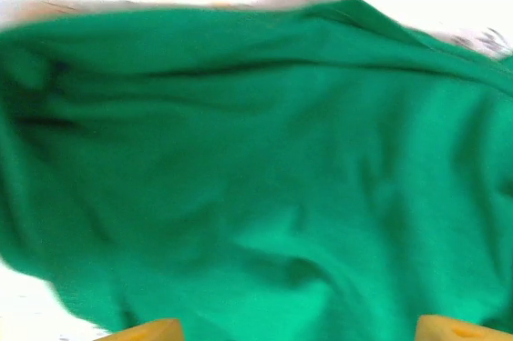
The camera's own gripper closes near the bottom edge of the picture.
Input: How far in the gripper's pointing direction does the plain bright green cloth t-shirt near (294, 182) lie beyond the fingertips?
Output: about 10.4 centimetres
